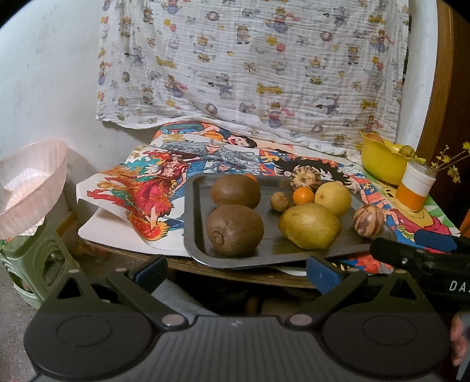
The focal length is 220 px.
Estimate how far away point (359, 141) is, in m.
0.60
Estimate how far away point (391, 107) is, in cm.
51.1
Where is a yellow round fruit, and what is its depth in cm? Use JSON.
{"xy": [332, 195], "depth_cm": 28.8}
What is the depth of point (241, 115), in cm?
58.0
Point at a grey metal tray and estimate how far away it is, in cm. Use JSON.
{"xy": [275, 248], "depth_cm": 24.6}
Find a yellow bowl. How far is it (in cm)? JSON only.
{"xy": [382, 161], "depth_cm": 45.9}
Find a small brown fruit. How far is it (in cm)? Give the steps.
Location: (279, 202)
Opposite edges: (273, 208), (286, 195)
Size in pixels = sqrt((286 - 273)**2 + (208 - 195)**2) = 18 px
Real size ~ 2.7 cm
Depth = focal length * real size / size in pixels = 220 * 2.7 / 18 = 33.0 cm
